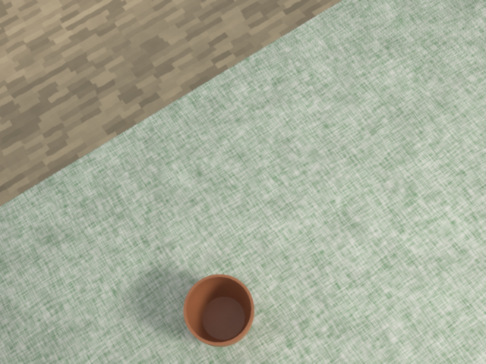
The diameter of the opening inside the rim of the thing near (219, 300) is 110 mm.
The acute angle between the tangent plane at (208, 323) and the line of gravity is 89 deg.
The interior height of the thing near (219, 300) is 99 mm.
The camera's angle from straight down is 21 deg.
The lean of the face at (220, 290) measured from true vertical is 16 deg.
